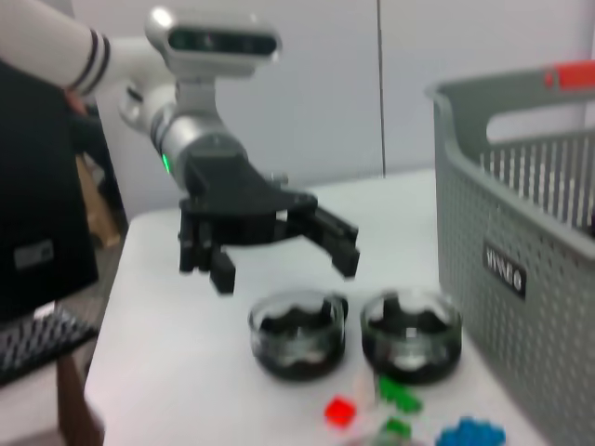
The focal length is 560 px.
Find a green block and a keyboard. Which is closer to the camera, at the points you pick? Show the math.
Green block: pixel (395, 394), depth ~ 40.8 cm
Keyboard: pixel (33, 341), depth ~ 86.4 cm
Comparison: 40.8 < 86.4
Closer: green block
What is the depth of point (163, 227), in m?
0.777
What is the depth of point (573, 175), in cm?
53.4
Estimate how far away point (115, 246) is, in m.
2.396
